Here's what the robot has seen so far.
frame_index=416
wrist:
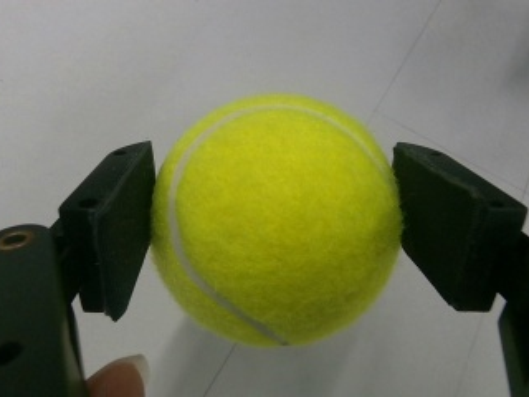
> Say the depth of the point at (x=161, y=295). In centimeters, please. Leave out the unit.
15.9
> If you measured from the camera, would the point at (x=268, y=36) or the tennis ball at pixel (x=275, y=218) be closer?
tennis ball at pixel (x=275, y=218)
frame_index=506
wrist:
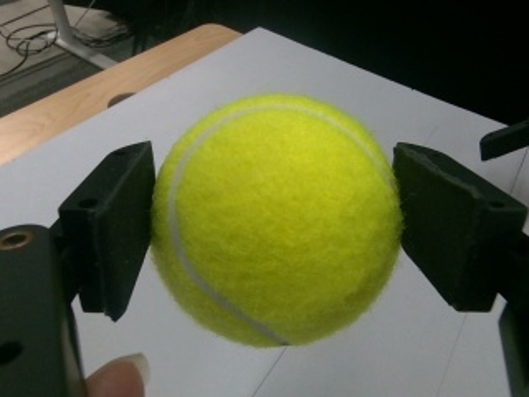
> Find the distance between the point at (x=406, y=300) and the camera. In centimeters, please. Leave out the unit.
27.4
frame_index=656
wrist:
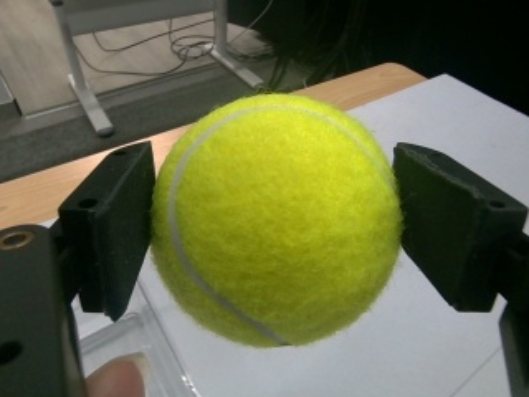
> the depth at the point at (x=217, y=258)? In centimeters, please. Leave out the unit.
8.7
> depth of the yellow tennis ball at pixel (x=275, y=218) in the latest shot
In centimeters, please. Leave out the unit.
8.4
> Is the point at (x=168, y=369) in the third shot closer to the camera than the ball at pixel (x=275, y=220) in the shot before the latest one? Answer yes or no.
no
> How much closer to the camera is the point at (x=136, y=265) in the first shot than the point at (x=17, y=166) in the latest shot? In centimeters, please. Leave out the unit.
119.0
